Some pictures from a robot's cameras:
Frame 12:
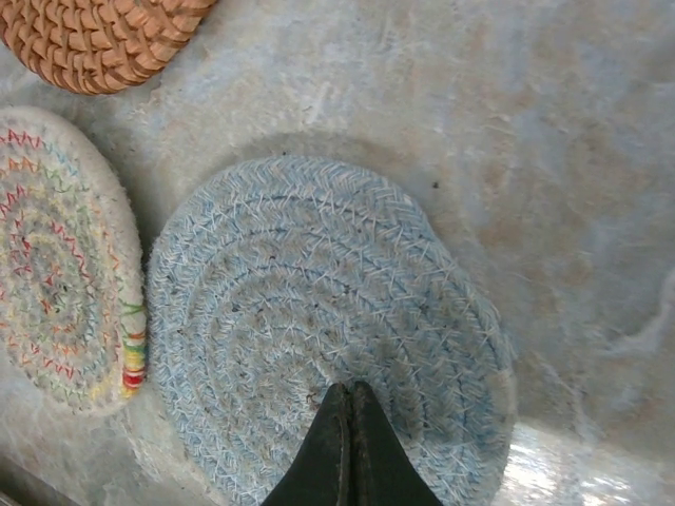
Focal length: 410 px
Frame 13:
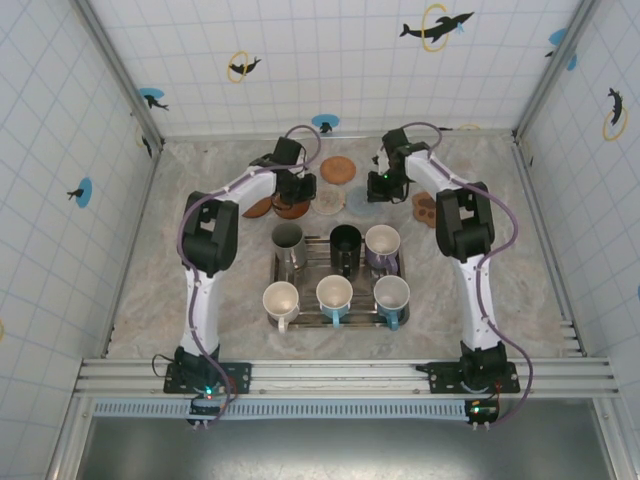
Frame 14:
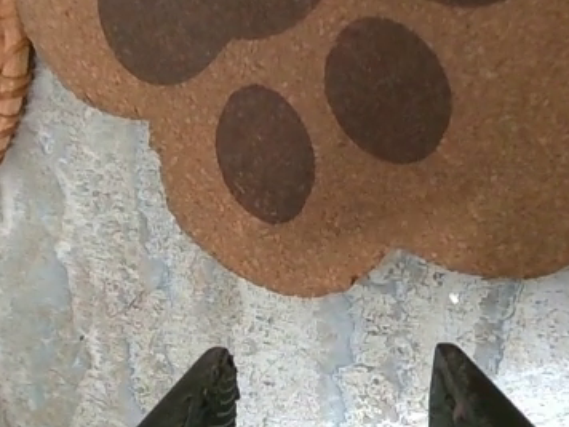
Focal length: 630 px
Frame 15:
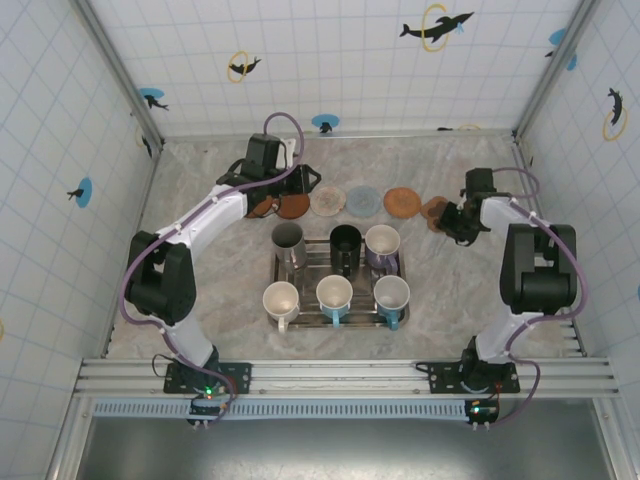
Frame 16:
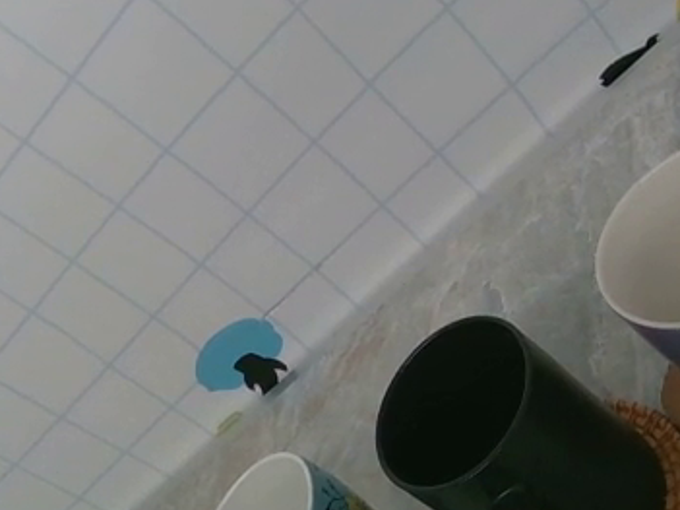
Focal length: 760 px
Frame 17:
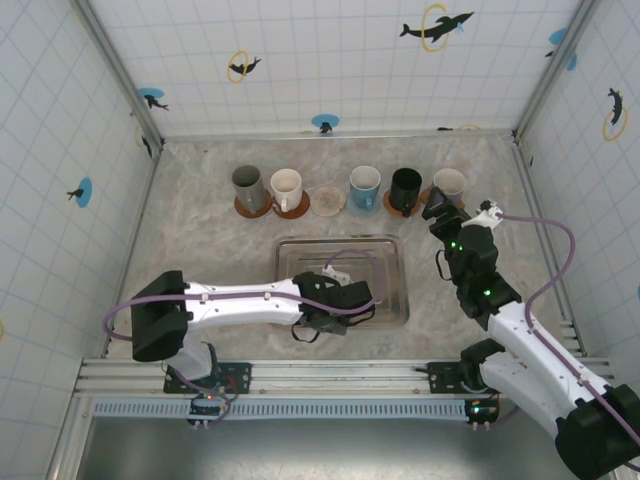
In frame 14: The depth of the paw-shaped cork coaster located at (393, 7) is four inches.
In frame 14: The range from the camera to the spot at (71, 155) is six inches.
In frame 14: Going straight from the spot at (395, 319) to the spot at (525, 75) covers two inches.
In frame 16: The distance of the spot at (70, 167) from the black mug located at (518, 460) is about sixteen inches.
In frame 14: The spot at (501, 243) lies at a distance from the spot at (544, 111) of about one inch.
